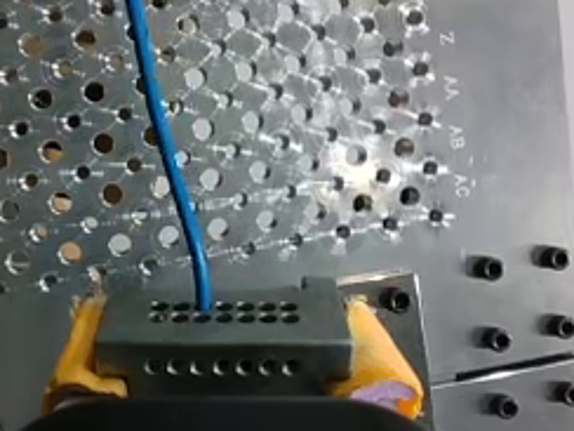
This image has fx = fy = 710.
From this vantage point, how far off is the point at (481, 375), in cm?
The camera is 31.6 cm from the point at (481, 375).
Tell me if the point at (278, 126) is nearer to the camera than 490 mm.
yes
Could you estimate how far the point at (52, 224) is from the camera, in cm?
Estimated at 26.8 cm.
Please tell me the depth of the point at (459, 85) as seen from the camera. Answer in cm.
Roughly 30.0 cm from the viewpoint.
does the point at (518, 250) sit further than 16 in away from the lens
no
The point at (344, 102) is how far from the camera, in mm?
289 mm.
